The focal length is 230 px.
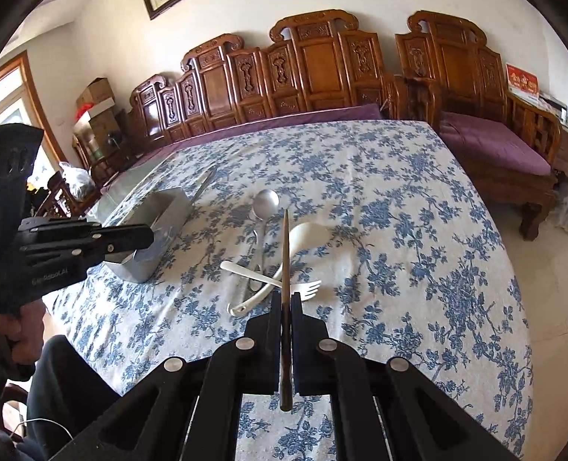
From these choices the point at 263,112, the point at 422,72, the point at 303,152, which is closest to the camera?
the point at 303,152

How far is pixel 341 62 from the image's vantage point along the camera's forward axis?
0.996m

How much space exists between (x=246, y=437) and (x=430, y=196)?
0.413 m

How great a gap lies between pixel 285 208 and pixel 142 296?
28.4 centimetres

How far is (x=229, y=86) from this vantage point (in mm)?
1267

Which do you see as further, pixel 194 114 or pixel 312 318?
pixel 194 114

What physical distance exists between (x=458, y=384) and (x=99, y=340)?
0.502 m

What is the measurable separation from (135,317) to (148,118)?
195.6cm

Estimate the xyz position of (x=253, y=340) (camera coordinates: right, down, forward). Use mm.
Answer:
(-11, 41, 78)

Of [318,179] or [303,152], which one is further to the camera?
[303,152]

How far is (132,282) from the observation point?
34.1 centimetres

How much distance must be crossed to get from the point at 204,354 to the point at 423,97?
1.053m

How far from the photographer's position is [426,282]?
222 millimetres

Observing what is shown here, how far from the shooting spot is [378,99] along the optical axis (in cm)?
104.9

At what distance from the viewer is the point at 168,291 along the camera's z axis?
0.309 meters

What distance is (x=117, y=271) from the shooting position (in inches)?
12.90

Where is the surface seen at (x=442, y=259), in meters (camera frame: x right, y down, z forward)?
(0.197, 0.034, 0.234)

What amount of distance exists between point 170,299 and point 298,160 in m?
0.387

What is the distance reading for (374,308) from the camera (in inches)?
8.65

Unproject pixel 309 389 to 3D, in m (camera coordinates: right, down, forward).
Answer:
(0.008, 0.053, 0.063)

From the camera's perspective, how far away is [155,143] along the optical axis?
1.684 meters

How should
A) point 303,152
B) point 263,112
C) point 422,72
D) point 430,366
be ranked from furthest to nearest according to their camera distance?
point 263,112 → point 422,72 → point 303,152 → point 430,366

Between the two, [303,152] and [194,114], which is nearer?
[303,152]
